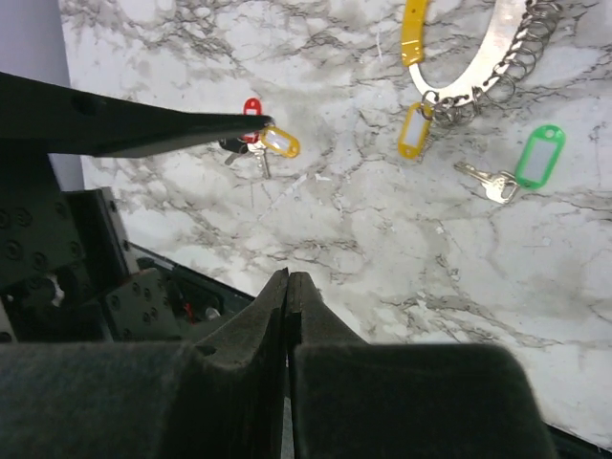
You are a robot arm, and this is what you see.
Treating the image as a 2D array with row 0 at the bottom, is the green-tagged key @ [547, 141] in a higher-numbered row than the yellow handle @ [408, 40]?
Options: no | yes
no

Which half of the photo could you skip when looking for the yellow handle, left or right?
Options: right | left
left

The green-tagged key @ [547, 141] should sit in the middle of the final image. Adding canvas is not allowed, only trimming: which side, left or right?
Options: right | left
left

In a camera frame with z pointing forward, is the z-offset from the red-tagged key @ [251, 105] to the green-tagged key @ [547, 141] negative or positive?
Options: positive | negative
negative

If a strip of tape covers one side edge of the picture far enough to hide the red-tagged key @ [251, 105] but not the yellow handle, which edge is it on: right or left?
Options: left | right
left

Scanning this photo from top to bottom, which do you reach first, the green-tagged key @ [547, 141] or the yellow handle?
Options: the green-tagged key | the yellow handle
the yellow handle

